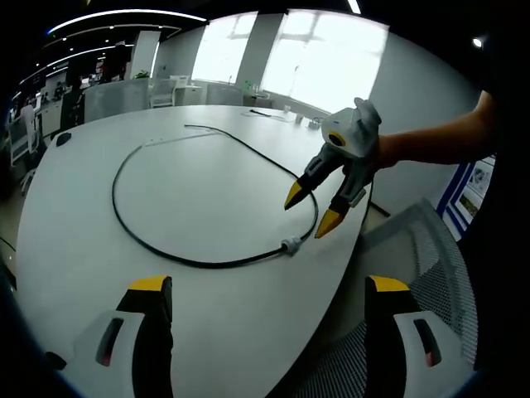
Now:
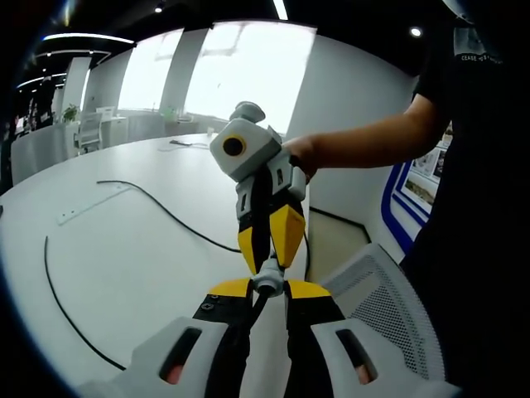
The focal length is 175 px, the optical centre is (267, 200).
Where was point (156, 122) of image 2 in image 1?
[232, 94]
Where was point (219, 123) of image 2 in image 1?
[294, 104]
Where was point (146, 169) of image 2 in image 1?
[232, 124]
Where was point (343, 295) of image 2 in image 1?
[393, 237]
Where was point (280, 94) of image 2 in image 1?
[355, 85]
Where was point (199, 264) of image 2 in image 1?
[281, 190]
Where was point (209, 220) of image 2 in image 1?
[290, 167]
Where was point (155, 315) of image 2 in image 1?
[237, 212]
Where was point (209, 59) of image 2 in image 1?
[286, 42]
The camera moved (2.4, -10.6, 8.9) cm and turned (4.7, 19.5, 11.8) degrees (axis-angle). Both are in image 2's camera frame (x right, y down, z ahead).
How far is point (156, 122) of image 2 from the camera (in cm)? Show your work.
Same point in image 1: (232, 94)
Lens distortion: too large to triangulate
Estimated depth ≈ 159.0 cm
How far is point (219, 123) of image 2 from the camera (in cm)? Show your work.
Same point in image 1: (294, 104)
Lens distortion: too large to triangulate
Estimated depth ≈ 249.2 cm
